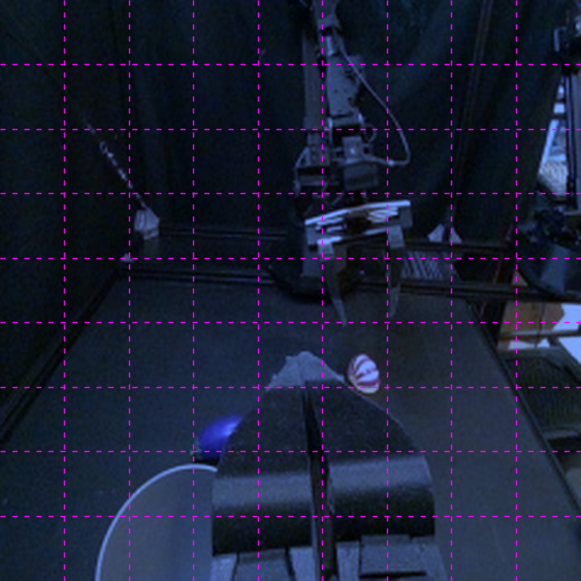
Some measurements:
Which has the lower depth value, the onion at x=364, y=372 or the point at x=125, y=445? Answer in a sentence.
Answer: Between the point at x=125, y=445 and the onion at x=364, y=372, the nearer to the camera turns out to be the point at x=125, y=445.
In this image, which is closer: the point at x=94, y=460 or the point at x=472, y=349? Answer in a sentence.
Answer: Of the point at x=94, y=460 and the point at x=472, y=349, the one in front from the camera's view is the point at x=94, y=460.
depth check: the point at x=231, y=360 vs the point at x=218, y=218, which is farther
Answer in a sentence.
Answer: Given the point at x=231, y=360 and the point at x=218, y=218, the farther one from the lens is the point at x=218, y=218.
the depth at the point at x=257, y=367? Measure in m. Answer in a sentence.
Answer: From the viewpoint of this photo, the point at x=257, y=367 is 0.672 m away.
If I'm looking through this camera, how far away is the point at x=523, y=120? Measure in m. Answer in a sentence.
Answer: Seen from the camera, the point at x=523, y=120 lies at a depth of 0.950 m.
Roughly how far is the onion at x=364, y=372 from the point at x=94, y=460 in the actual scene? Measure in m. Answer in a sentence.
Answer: The direct distance between the onion at x=364, y=372 and the point at x=94, y=460 works out to 0.424 m.
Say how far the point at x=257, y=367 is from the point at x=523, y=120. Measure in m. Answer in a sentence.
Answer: Going straight from the point at x=257, y=367 to the point at x=523, y=120 covers 0.814 m.
